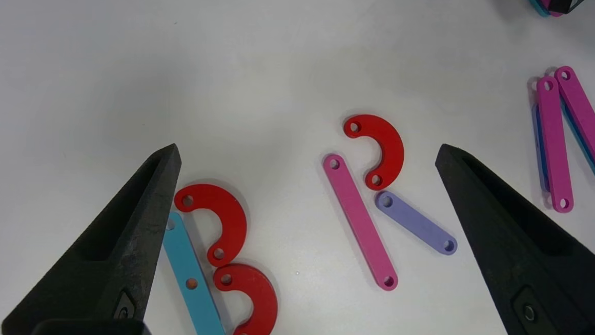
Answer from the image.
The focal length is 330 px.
**what is distance of pixel <246, 193> to the camera
Answer in a sentence.**
Its depth is about 28.1 centimetres.

**At what distance from the camera does pixel <221, 196> appear? Answer in a sentence.**
It's about 27.1 centimetres away.

**How far away does pixel <436, 8> sit from the point where this was shot? Answer in a sentence.**
I'd estimate 31.9 centimetres.

**I'd like the distance from the camera to pixel <123, 98>. Answer in a sentence.**
It's 26.9 centimetres away.

**How much distance separates the camera from pixel <80, 219>? Answer in a sentence.**
It's roughly 25.9 centimetres from the lens.

